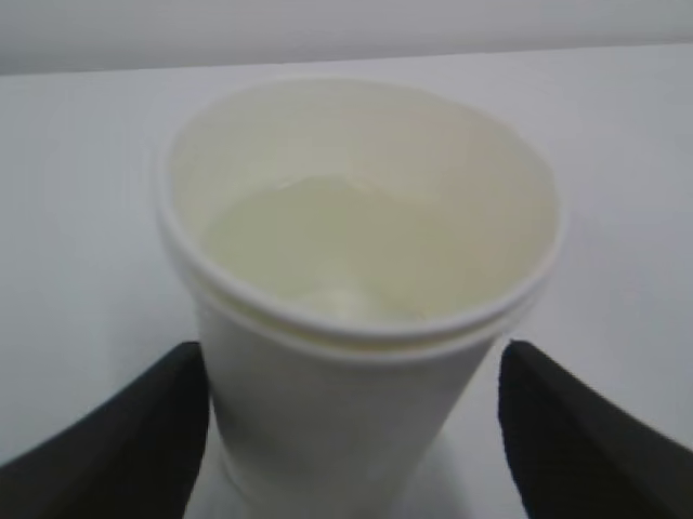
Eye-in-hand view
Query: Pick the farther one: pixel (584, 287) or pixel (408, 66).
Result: pixel (408, 66)
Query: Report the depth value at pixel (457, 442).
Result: 140 mm
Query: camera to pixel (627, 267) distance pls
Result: 209 mm
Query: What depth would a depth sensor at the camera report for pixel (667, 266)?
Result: 212 mm
